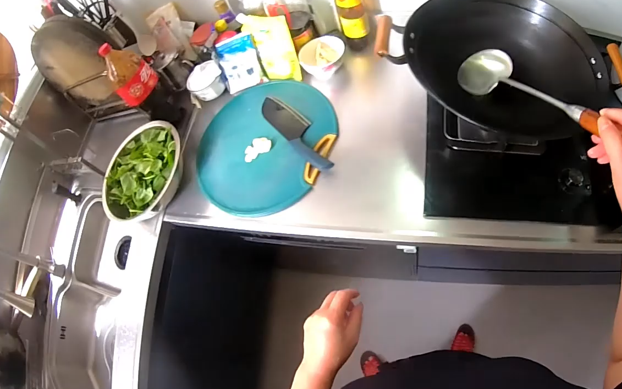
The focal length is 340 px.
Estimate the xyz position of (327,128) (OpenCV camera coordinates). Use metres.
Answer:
(0.035, -0.146, 0.739)

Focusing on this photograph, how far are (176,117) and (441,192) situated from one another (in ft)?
2.373

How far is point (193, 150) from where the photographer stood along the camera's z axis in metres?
0.835

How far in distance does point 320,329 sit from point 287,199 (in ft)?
1.072

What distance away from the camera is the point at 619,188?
9.04 inches

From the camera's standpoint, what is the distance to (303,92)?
2.628ft

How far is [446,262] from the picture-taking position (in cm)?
101.0

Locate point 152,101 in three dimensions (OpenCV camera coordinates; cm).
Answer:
(-43.9, -25.0, 82.7)

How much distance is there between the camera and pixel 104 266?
974 mm

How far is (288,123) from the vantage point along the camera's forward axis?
761 mm

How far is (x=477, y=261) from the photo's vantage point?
91.8 cm

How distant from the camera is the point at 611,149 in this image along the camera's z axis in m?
0.227

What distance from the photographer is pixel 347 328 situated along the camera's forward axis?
442 mm

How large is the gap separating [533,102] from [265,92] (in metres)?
0.636

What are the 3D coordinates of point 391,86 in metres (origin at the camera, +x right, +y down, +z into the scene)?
(0.195, -0.273, 0.803)

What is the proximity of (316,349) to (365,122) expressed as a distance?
51.2 cm
